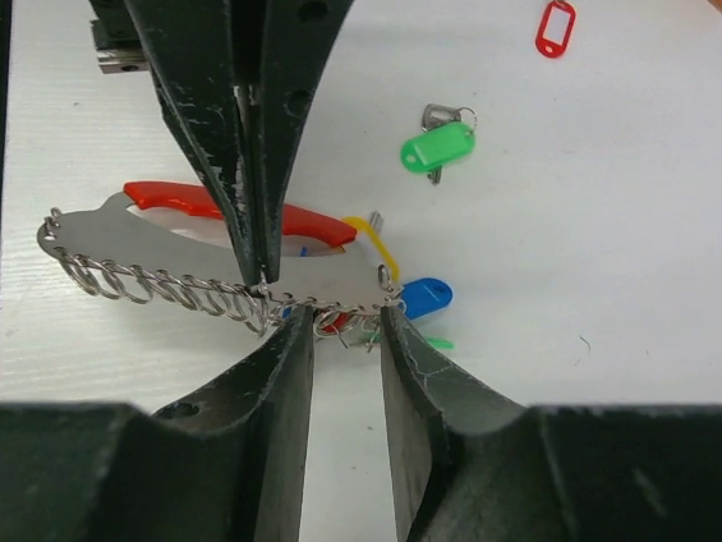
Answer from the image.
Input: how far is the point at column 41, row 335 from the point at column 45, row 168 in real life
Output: 86 mm.
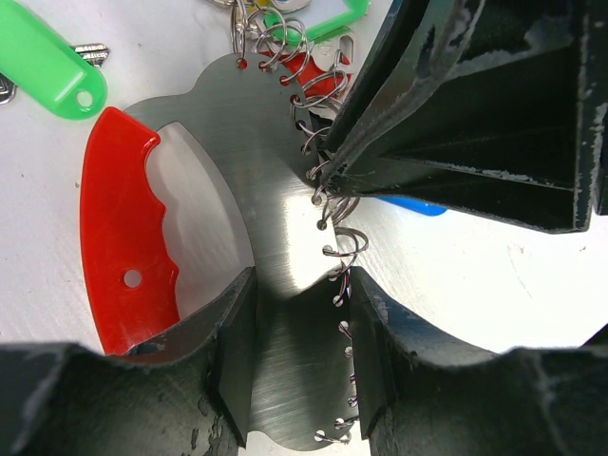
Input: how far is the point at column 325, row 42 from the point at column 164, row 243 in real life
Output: 107 mm.
